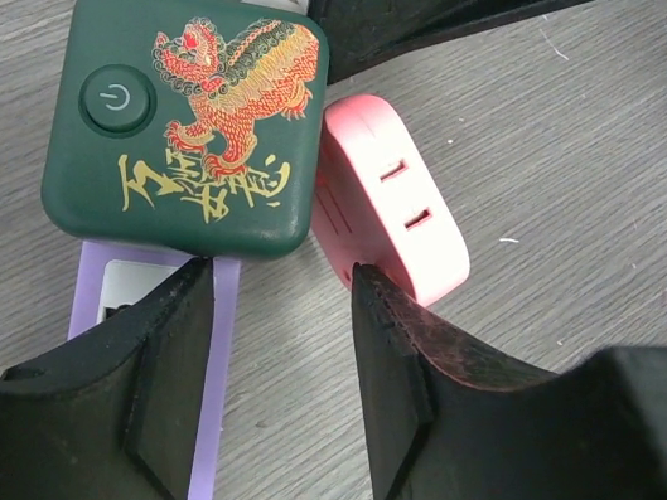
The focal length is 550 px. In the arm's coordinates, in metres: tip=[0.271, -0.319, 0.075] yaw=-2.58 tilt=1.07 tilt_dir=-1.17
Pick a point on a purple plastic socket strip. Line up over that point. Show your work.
Purple plastic socket strip: pixel (95, 266)
Going straight down, the gripper lands at: (238, 283)
Error right in the picture ≈ -0.050 m
Error up in the picture ≈ 0.003 m
Picture right, in the arm's axes = (cos(yaw), sin(yaw)) = (cos(-2.58), sin(-2.58)) = (-0.846, -0.533)
Picture up, in the arm's axes = (-sin(yaw), cos(yaw)) = (0.533, -0.846)
Move = error right × picture right + error up × picture up = -0.050 × (-0.846, -0.533) + 0.003 × (0.533, -0.846) = (0.044, 0.024) m
Goal = tip + move = (0.271, -0.319) + (0.044, 0.024) = (0.315, -0.295) m
Length of the move = √(0.044² + 0.024²) = 0.050 m
Lined up before the move (within 0.02 m)? 0.050 ≥ 0.02, so no
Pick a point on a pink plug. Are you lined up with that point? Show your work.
Pink plug: pixel (385, 224)
Going straight down, the gripper lands at: (238, 283)
Error right in the picture ≈ 0.016 m
Error up in the picture ≈ 0.010 m
Picture right, in the arm's axes = (cos(yaw), sin(yaw)) = (cos(-2.58), sin(-2.58)) = (-0.846, -0.533)
Picture up, in the arm's axes = (-sin(yaw), cos(yaw)) = (0.533, -0.846)
Move = error right × picture right + error up × picture up = 0.016 × (-0.846, -0.533) + 0.010 × (0.533, -0.846) = (-0.008, -0.017) m
Goal = tip + move = (0.271, -0.319) + (-0.008, -0.017) = (0.263, -0.336) m
Length of the move = √((-0.008)² + (-0.017)²) = 0.019 m
Lined up (within 0.02 m)? 0.019 < 0.02, so yes
